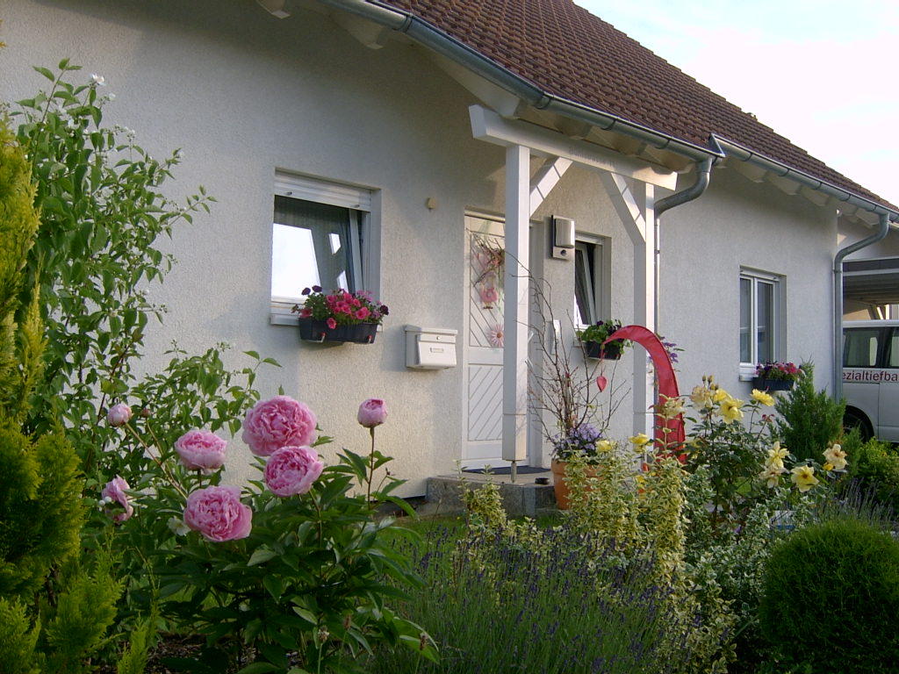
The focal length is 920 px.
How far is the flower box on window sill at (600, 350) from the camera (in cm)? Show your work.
Opposite edges: (583, 350), (622, 350)
Real span ≈ 37.5 cm
Span in the image = 622 − 583 = 39 px
Depth = focal length × real span / span in the image = 920 × 37.5 / 39 = 884.6 cm
